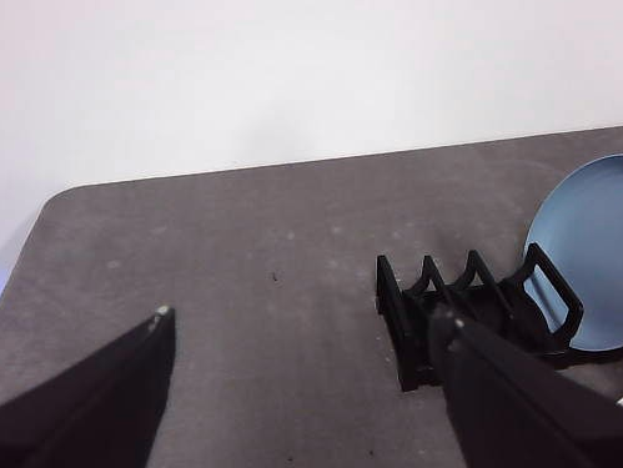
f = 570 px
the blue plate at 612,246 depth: 0.59 meters
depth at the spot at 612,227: 0.60 meters
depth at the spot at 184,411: 0.57 meters
